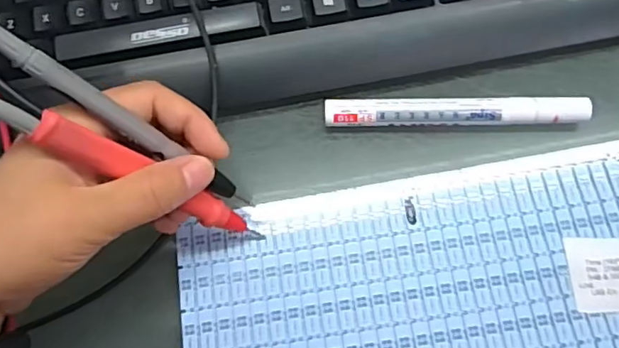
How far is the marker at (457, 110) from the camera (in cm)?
30.4
